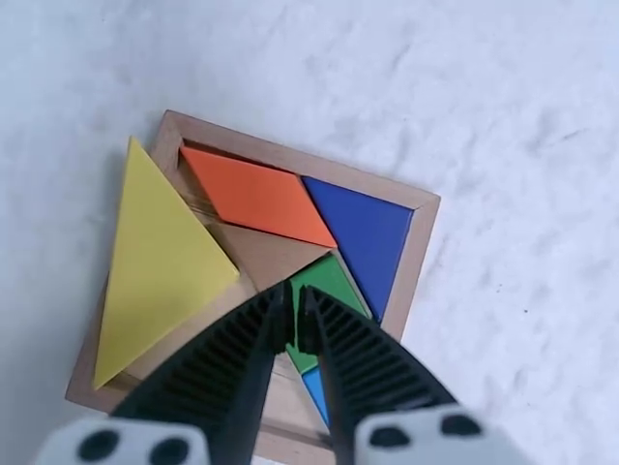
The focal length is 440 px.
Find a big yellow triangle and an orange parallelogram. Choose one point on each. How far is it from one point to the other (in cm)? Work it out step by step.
Big yellow triangle: pixel (160, 262), depth ~ 17.5 cm
Orange parallelogram: pixel (259, 199), depth ~ 18.3 cm
Gap across the image ~ 4.6 cm
Depth gap = 18.3 - 17.5 = 0.8 cm
Distance = sqrt(gap across the image**2 + depth gap**2) = sqrt(4.6**2 + 0.8**2) = 4.7 cm
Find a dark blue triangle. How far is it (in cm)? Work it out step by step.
Position in the image: (372, 238)
Edges: (339, 250), (413, 212)
Size in the image = sqrt((413 - 339)**2 + (250 - 212)**2) = 83 px
True size ~ 3.5 cm
Depth = focal length * true size / size in the image = 440 * 3.5 / 83 = 18.6 cm
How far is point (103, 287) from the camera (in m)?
0.181
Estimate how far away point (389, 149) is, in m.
0.194
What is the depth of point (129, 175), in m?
0.175
